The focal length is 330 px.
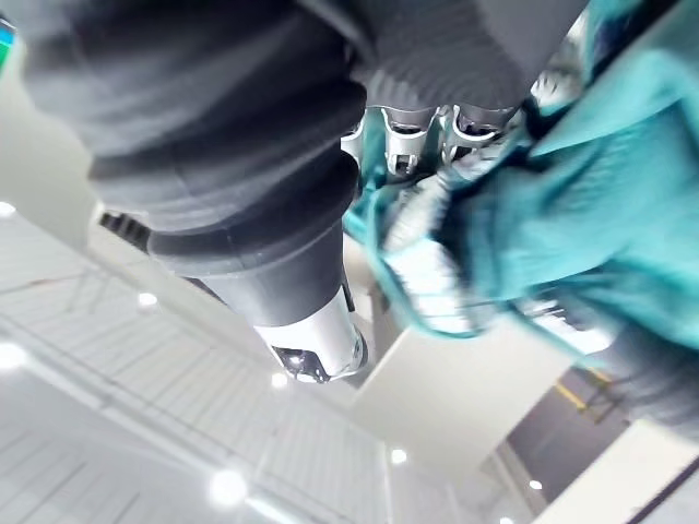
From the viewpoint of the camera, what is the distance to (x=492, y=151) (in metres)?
0.13

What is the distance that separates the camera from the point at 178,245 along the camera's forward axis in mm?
61

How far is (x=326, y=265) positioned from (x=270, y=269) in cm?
1.7

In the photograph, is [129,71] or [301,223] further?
[301,223]

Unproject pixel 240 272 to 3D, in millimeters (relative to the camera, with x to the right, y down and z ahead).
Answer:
(-21, 0, 68)

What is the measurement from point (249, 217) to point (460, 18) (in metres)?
0.06

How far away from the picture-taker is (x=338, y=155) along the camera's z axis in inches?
2.53

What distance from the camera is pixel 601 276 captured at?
0.16 metres

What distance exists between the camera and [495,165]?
13.4cm

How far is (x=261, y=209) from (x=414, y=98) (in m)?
0.04

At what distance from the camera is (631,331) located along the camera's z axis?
16.8cm

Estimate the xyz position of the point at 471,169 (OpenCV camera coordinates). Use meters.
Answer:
(0.052, -0.042, 0.135)

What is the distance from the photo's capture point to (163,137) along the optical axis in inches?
1.79

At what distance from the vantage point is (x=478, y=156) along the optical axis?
13.0cm

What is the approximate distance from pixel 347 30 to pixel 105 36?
0.03 m

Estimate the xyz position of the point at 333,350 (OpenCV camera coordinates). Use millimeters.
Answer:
(-4, 35, 149)

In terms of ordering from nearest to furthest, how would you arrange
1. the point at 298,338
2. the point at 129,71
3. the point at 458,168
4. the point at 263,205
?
the point at 129,71
the point at 263,205
the point at 298,338
the point at 458,168

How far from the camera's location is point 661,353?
0.565 feet

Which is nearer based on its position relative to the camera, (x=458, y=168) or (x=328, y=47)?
(x=328, y=47)

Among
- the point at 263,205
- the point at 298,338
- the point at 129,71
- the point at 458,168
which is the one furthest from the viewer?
the point at 458,168

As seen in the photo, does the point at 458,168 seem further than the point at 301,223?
Yes

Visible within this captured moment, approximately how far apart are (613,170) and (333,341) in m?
0.12

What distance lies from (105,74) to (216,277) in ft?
0.13
